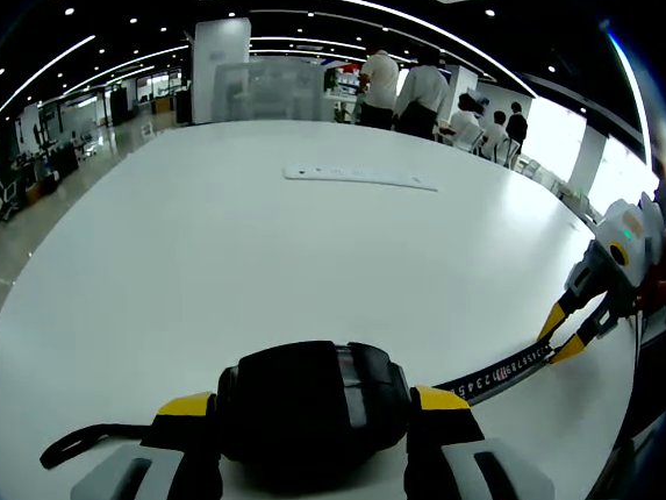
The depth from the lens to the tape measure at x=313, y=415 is 2.5 inches.
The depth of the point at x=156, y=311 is 6.4 inches.
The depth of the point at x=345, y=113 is 136.2 inches.
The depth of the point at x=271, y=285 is 8.0 inches.
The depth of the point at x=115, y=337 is 5.2 inches.
